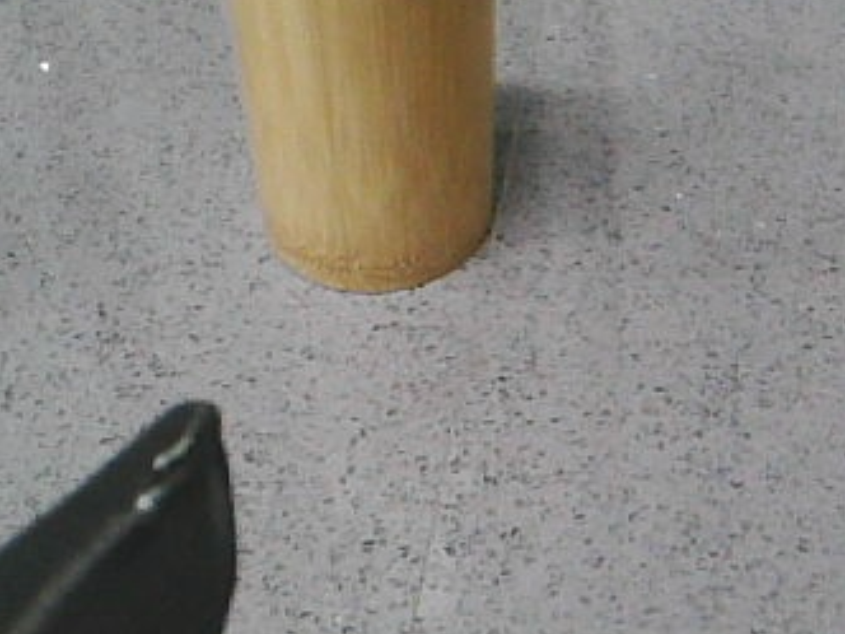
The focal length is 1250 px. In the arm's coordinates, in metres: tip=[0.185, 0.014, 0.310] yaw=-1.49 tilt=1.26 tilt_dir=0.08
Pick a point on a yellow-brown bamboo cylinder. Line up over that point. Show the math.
Yellow-brown bamboo cylinder: pixel (360, 54)
Where the gripper would land: below the picture
Error right in the picture ≈ -0.061 m
Error up in the picture ≈ 0.216 m
Picture right, in the arm's axes = (cos(yaw), sin(yaw)) = (cos(-1.49), sin(-1.49)) = (0.081, -0.997)
Picture up, in the arm's axes = (-sin(yaw), cos(yaw)) = (0.997, 0.081)
Move = error right × picture right + error up × picture up = -0.061 × (0.081, -0.997) + 0.216 × (0.997, 0.081) = (0.210, 0.078) m
Target = tip + move = (0.185, 0.014) + (0.210, 0.078) = (0.395, 0.092) m
Distance to move = √(0.210² + 0.078²) = 0.224 m
Lined up before the move (within 0.02 m)? 0.224 ≥ 0.02, so no
